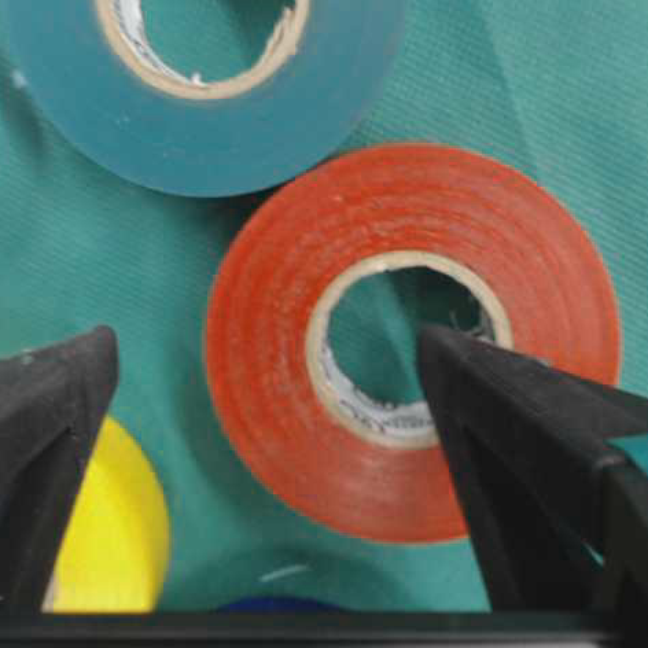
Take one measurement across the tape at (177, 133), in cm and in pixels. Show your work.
Physical size ≈ 6.1 cm
Edge pixels: (33, 92), (374, 92)
Size in the image = 374 − 33 = 341 px
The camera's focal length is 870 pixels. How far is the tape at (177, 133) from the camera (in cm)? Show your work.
Depth = focal length × physical size ÷ size in the image = 870 × 6.1 ÷ 341 = 15.6 cm
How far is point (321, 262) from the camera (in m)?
0.157
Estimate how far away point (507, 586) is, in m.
0.126
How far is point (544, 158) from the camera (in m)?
0.168
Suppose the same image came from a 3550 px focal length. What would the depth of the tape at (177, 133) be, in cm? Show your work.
Depth = focal length × physical size ÷ size in the image = 3550 × 6.1 ÷ 341 = 63.5 cm
